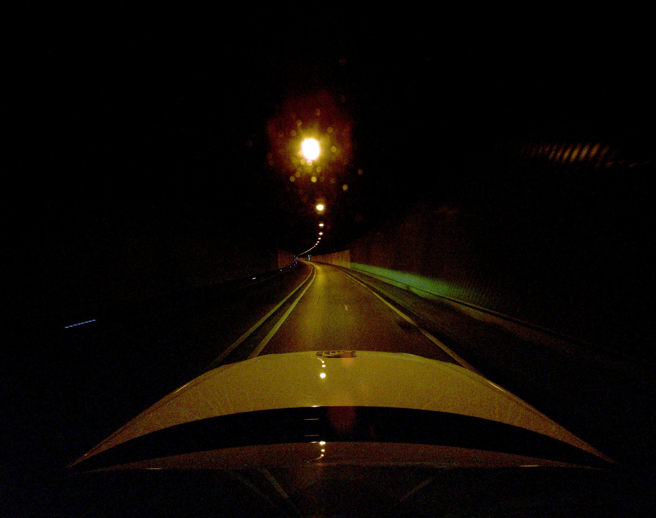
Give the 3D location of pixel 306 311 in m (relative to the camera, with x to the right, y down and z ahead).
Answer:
(-0.74, 1.54, 7.07)

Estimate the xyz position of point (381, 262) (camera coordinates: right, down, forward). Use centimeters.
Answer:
(309, 32, 1567)

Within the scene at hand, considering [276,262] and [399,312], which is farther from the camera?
[276,262]

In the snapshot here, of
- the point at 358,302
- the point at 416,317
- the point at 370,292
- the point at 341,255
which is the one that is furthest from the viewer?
the point at 341,255

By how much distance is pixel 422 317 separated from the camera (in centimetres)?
607

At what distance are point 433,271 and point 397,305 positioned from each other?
60.9 inches

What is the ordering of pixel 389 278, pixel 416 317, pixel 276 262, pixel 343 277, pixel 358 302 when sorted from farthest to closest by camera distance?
pixel 276 262 > pixel 343 277 > pixel 389 278 > pixel 358 302 > pixel 416 317

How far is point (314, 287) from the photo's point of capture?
1323cm

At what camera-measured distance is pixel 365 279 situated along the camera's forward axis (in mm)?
16231

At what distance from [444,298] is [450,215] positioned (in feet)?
7.71

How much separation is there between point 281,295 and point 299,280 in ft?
24.1

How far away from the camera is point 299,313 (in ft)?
22.2

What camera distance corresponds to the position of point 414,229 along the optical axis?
955 cm

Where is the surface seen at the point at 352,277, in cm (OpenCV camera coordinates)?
(158, 156, 1931)

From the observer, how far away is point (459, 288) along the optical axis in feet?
20.2

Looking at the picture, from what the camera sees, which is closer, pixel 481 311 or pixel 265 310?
pixel 481 311

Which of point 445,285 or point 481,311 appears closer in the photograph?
point 481,311

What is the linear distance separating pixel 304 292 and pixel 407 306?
5.21 m

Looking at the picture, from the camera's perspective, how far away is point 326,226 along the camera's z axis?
81.7 ft

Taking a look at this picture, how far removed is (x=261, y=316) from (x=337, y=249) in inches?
1712

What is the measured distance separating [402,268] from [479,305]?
5776 mm

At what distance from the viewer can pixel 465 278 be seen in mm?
5918

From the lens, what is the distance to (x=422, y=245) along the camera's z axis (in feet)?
29.0
